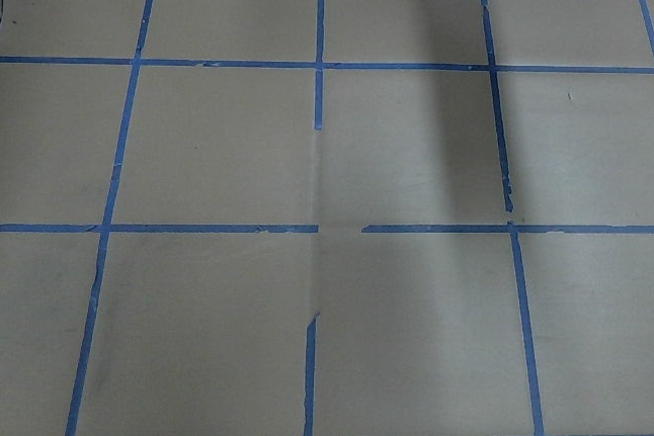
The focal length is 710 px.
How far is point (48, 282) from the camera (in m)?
0.80
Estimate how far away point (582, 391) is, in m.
0.77
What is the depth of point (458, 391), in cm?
76.6
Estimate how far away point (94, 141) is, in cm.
90.0
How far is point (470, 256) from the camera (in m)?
0.84
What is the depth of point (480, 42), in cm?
100.2
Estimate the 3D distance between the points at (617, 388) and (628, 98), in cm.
38.8
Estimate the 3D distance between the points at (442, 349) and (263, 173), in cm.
30.5
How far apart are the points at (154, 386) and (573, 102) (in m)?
0.63
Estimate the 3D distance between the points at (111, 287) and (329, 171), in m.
0.29
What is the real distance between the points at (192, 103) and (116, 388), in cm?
36.2
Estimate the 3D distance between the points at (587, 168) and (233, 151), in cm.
45.6
